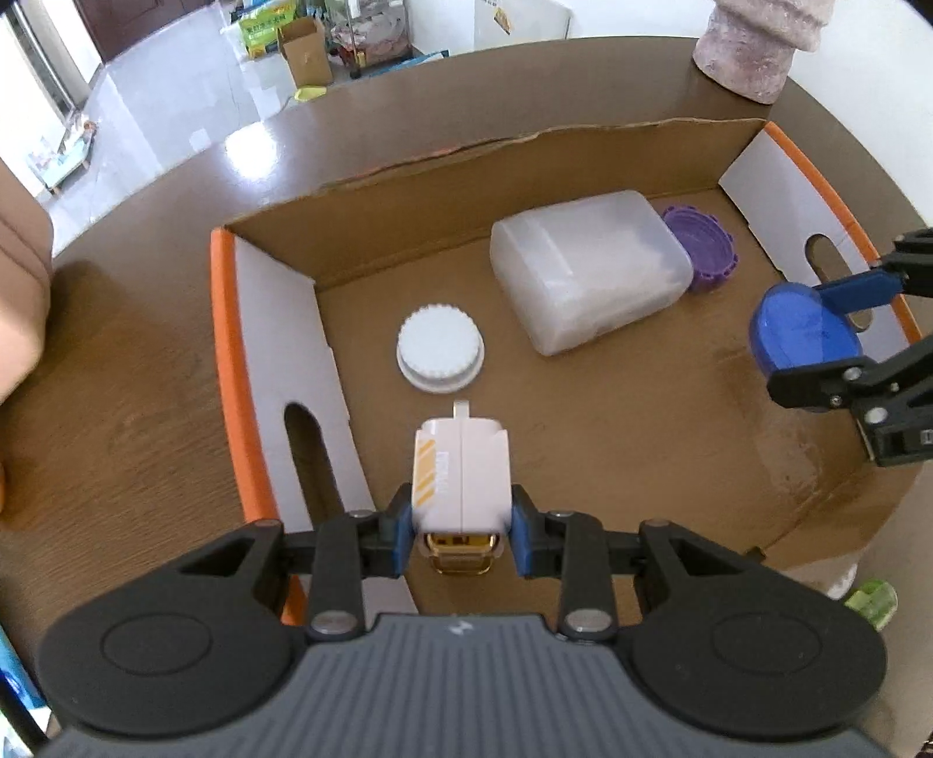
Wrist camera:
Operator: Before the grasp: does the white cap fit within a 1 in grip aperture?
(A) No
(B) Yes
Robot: (A)
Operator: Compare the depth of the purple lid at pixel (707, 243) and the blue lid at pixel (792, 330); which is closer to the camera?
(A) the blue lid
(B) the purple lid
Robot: (A)
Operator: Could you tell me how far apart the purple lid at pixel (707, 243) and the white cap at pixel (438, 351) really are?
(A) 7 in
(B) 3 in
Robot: (A)
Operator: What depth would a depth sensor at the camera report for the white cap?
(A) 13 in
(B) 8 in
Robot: (B)
